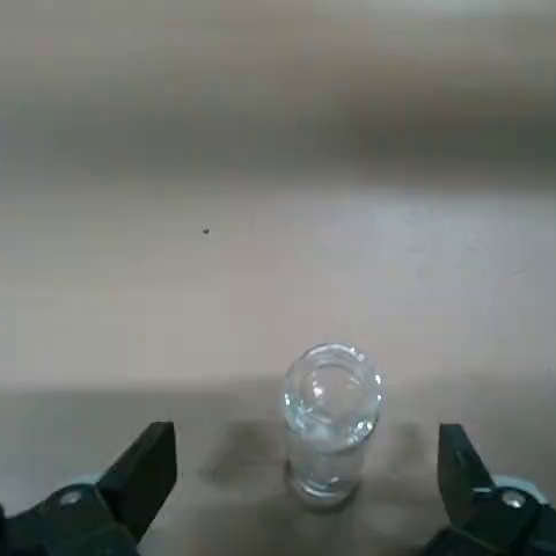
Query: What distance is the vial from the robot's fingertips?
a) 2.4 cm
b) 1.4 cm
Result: a
